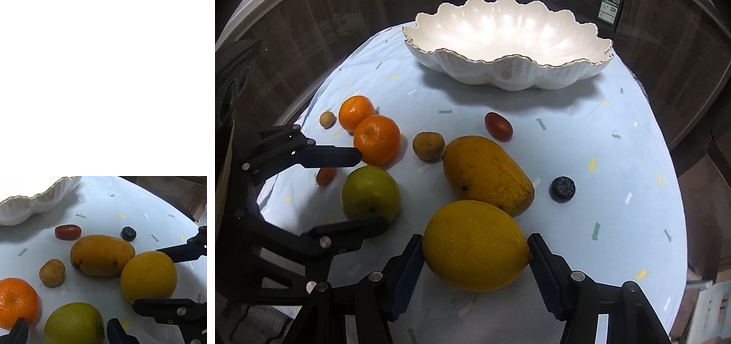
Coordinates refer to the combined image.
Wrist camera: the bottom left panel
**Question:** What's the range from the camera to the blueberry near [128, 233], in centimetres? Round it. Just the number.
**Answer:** 21

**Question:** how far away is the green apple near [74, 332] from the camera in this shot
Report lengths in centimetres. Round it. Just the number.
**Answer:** 9

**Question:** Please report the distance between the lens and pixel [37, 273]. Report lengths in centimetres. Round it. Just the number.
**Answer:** 16

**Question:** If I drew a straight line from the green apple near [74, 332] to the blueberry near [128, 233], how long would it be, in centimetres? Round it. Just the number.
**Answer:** 15

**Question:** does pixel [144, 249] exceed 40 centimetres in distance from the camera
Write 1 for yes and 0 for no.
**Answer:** 0

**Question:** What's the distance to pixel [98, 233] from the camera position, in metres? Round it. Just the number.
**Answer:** 0.22

